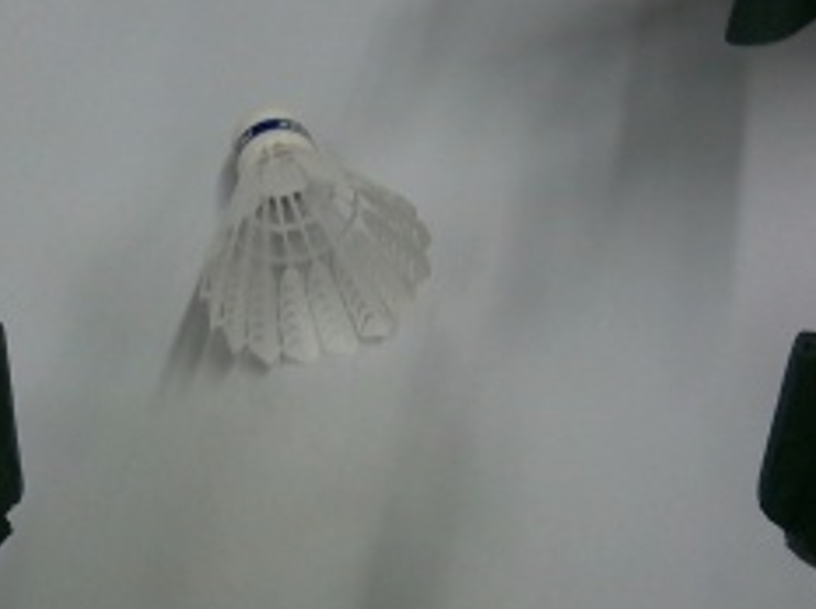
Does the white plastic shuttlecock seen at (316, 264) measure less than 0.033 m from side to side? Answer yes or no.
No.

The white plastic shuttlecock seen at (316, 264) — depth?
It's 24 cm away.

